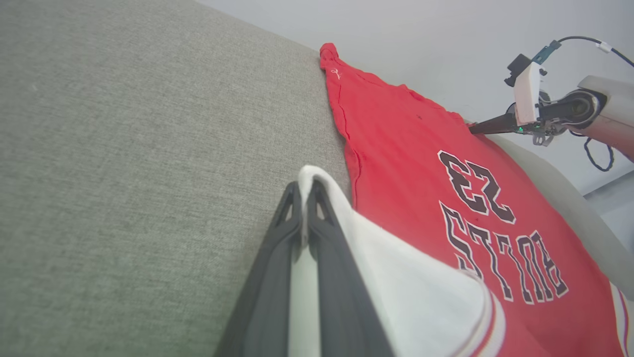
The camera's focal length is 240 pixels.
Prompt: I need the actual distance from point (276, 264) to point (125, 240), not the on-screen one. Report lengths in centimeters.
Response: 8.9cm

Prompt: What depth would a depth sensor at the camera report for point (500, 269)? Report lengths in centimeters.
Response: 20.2cm

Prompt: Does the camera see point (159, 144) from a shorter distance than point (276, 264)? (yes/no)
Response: no

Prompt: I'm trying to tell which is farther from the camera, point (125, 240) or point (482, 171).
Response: point (482, 171)

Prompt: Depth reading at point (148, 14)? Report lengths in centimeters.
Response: 22.9cm

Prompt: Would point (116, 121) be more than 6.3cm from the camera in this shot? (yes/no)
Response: yes

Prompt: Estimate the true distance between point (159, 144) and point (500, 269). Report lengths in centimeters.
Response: 27.7cm

